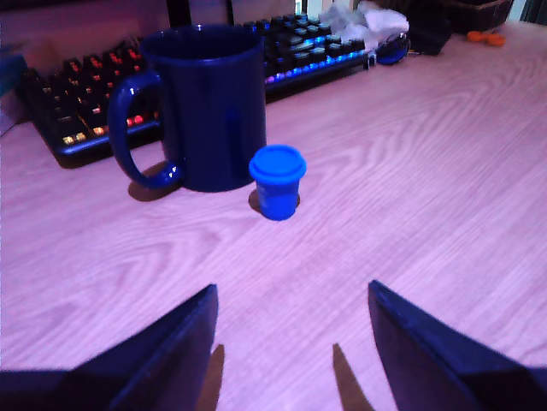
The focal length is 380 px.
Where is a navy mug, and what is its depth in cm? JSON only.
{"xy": [206, 68], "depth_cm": 22.9}
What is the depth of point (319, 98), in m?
0.415
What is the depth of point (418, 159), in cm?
31.9
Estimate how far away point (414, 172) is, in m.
0.305
